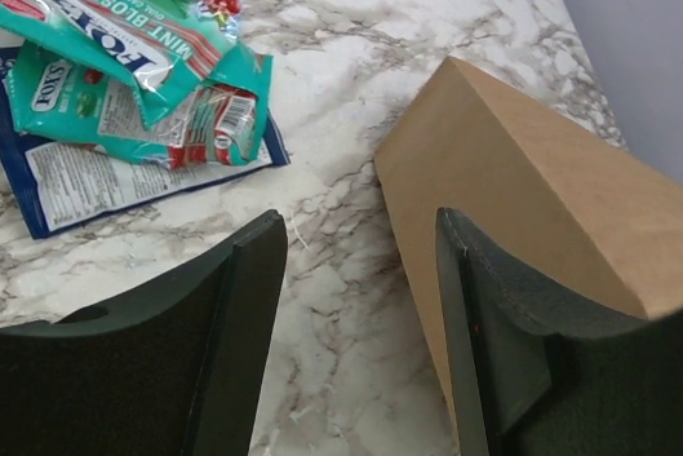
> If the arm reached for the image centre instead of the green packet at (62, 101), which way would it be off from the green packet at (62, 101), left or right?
right
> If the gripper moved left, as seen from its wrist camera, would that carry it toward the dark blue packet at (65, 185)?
yes
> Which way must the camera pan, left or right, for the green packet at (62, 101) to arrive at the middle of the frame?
left
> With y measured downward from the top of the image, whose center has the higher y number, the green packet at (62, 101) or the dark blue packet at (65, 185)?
the dark blue packet
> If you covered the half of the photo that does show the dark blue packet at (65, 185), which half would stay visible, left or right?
right
